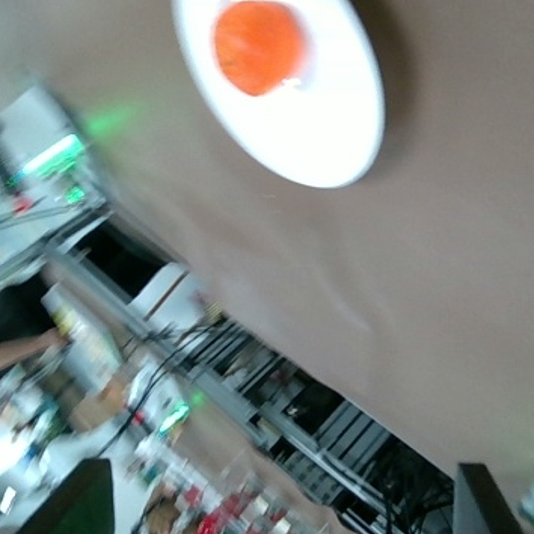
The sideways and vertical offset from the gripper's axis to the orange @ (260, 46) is 3.8 centimeters to the left and 19.1 centimeters up.
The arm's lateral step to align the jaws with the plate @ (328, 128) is 1.4 centimeters to the right.
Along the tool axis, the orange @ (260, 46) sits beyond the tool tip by 30.4 centimeters.
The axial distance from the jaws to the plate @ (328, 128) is 34.8 centimeters.
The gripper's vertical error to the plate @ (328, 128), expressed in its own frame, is 13.4 centimeters up.
